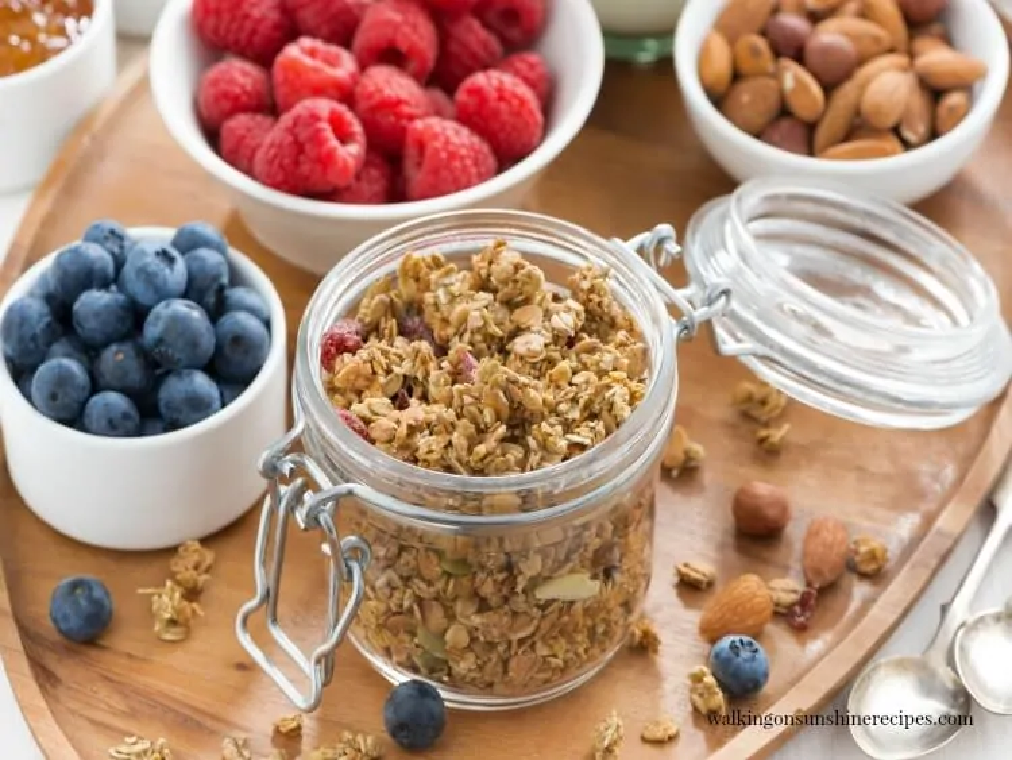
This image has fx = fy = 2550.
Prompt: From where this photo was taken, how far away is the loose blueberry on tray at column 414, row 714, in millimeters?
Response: 511 mm

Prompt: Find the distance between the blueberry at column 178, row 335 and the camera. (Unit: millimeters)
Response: 538 mm

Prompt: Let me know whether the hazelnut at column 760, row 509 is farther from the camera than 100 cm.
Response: no

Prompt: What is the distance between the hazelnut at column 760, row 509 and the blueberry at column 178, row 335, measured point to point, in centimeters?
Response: 13.0 cm

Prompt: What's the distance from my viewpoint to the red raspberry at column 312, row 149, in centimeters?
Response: 57.8 cm

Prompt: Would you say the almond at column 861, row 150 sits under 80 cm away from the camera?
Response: yes

